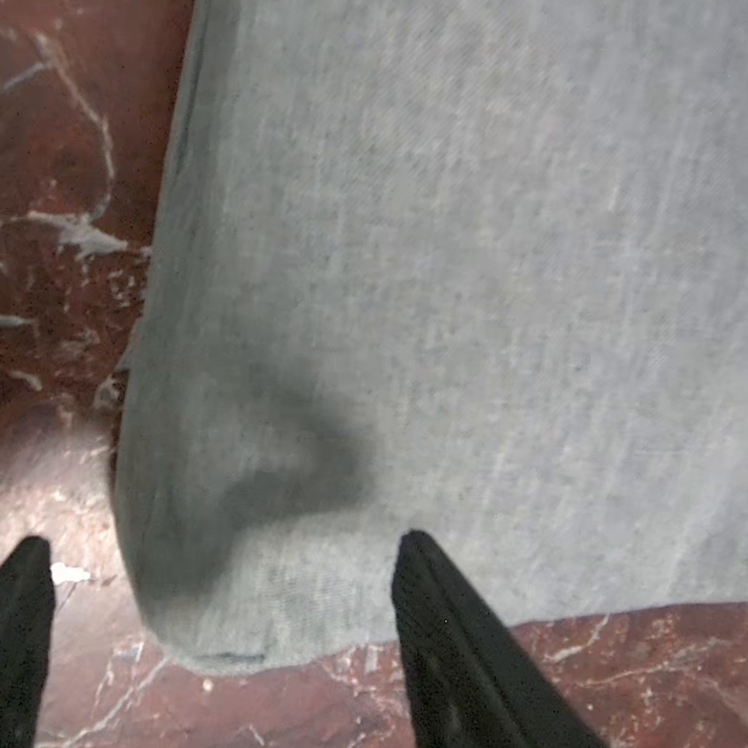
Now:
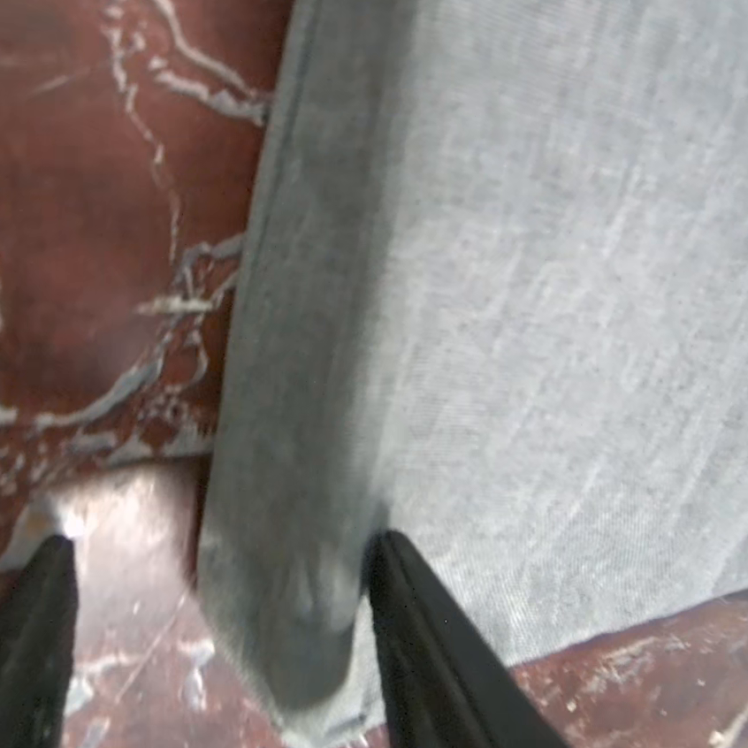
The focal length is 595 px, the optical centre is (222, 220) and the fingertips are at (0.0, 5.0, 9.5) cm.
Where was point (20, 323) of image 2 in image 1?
[127, 173]
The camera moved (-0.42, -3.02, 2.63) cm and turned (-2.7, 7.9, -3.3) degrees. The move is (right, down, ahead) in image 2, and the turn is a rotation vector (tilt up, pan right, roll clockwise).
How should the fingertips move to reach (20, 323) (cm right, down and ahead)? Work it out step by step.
Match in image 1: (127, 173)
Lens distortion: small
With the camera's turn undone = (127, 173) rotated by (2.7, -7.9, 3.3) degrees = (44, 135)
Disparity in y = 135 − 323 = -188 px
Pixels from centre = 135 − 220 = -85 px
Depth = (focal length × move down − pixels from centre × move ahead) / disparity = (595 × (-3.02) − (-85) × 2.63) / (-188) = (-1796.9 − (-223.55)) / (-188) = -1573.35 / (-188) = 8.4 cm
Right of the camera = (x − centre x) × depth / focal length = (20 − 222) × 8.4 / 595 = -2.9 cm
Down from the camera = (y − centre y) × depth / focal length = (323 − 220) × 8.4 / 595 = 1.5 cm
From the fingertips = (right, down, depth) − fingertips = (-2.9, 1.5, 8.4) − (0.0, 5.0, 9.5) = (-2.9, -3.5, -1.1) cm
Between the fingers? no
